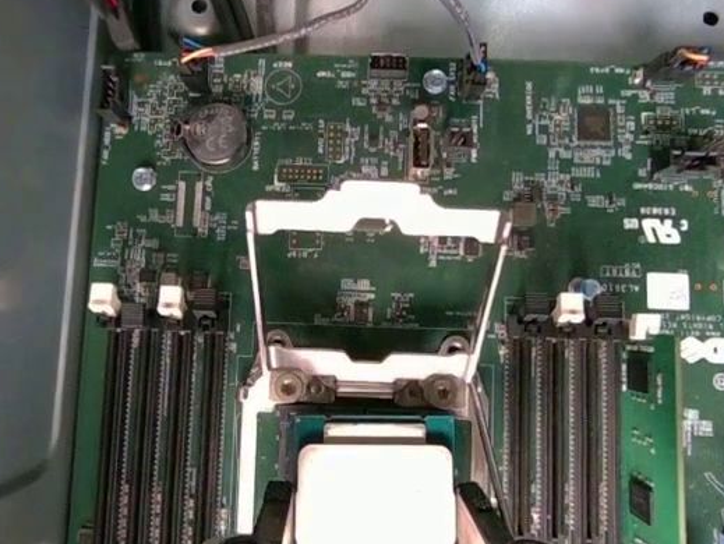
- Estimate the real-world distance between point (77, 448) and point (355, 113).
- 13.8 cm
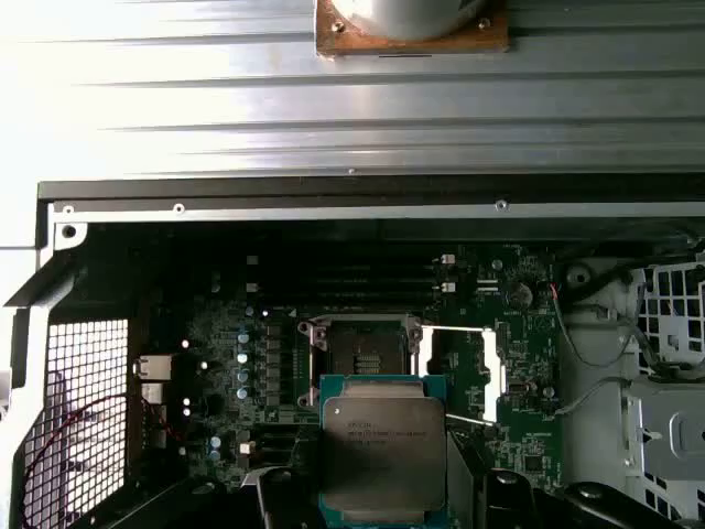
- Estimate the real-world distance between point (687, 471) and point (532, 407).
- 9.7 cm
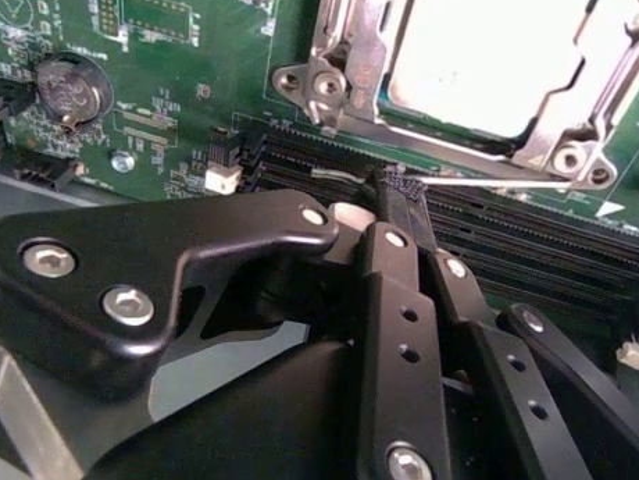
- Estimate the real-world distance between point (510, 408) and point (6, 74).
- 18.2 cm
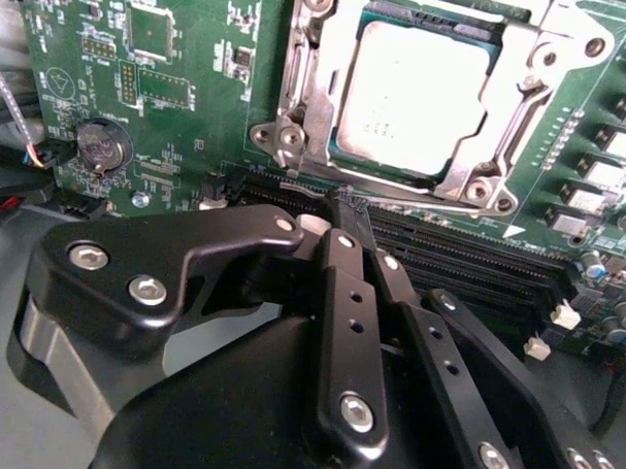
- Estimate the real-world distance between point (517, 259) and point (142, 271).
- 14.0 cm
